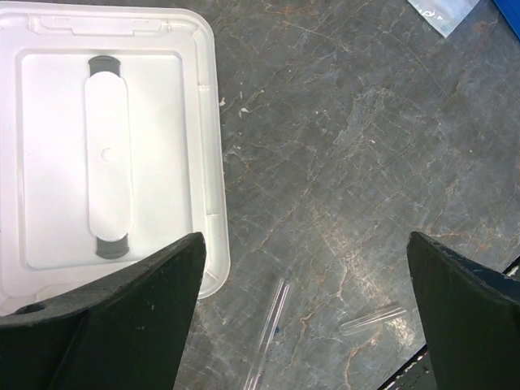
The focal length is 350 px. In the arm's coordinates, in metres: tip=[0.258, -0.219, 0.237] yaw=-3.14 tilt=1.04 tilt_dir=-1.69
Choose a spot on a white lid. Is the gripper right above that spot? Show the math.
White lid: at (95, 164)
Spot straight below the gripper: (264, 245)
Error right in the picture ≈ -0.166 m
Error up in the picture ≈ 0.078 m
Picture right, in the arm's axes = (cos(yaw), sin(yaw)) = (cos(-3.14), sin(-3.14)) = (-1.000, -0.002)
Picture up, in the arm's axes = (-sin(yaw), cos(yaw)) = (0.002, -1.000)
Move = error right × picture right + error up × picture up = -0.166 × (-1.000, -0.002) + 0.078 × (0.002, -1.000) = (0.166, -0.078) m
Target = tip + move = (0.258, -0.219) + (0.166, -0.078) = (0.424, -0.297) m
Length of the move = √(0.166² + (-0.078)²) = 0.183 m
Lined up (within 0.02 m)? 0.183 ≥ 0.02, so no
